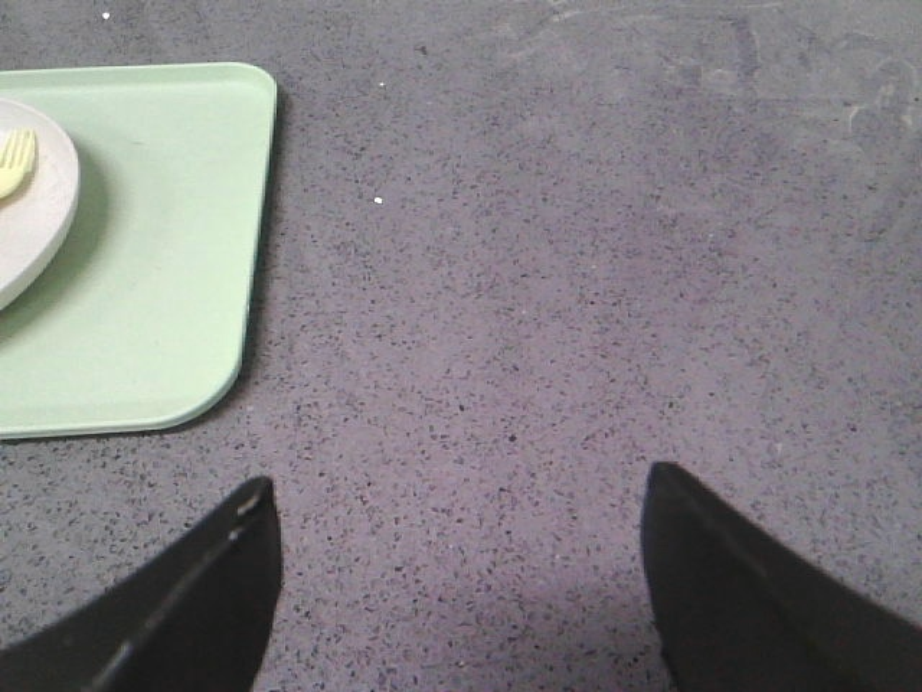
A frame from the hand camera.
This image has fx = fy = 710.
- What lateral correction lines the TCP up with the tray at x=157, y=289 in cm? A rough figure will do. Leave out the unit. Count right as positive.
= -16
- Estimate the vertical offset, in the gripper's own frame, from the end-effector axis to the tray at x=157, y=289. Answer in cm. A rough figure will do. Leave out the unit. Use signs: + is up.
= -4
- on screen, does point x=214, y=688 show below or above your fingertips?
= below
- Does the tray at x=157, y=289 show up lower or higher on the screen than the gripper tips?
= higher
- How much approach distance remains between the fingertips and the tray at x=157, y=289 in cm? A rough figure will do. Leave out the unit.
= 24
